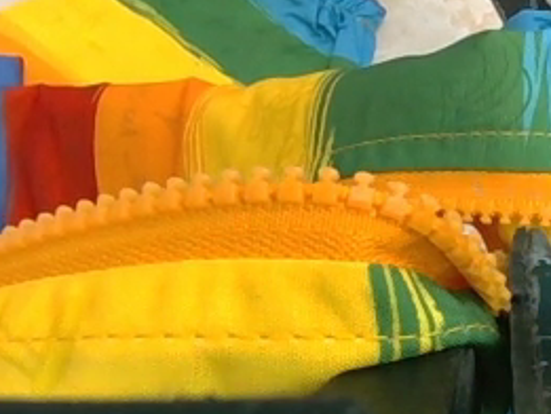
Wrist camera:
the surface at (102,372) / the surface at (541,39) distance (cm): 10
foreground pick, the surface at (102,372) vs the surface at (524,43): surface at (102,372)
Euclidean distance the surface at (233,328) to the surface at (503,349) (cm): 3
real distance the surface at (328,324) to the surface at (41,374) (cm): 3
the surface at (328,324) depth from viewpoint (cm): 9
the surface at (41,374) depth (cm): 10
